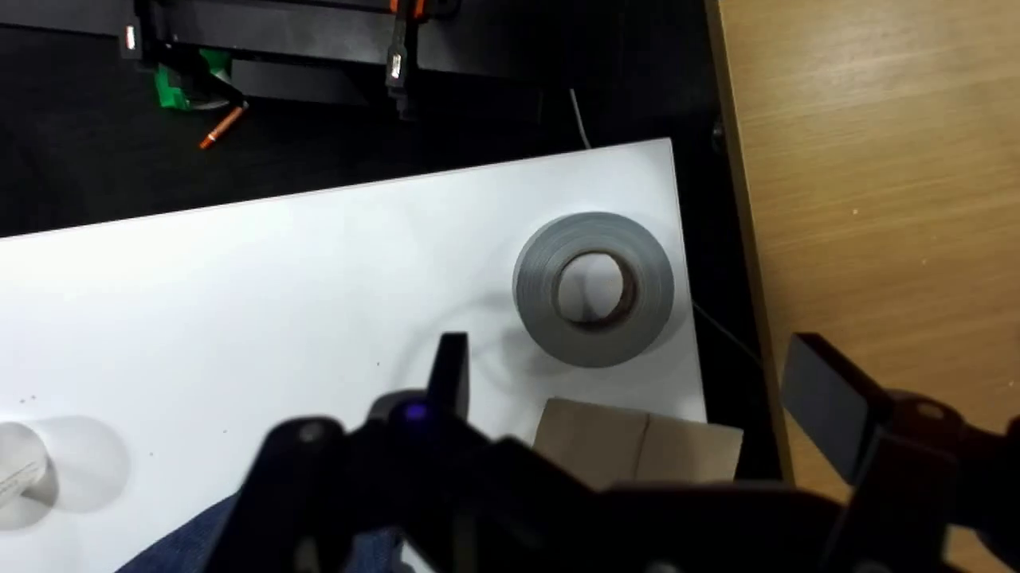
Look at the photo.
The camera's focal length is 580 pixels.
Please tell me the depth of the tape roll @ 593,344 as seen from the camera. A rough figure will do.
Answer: roughly 57 centimetres
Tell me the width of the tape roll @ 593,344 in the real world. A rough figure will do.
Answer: roughly 16 centimetres
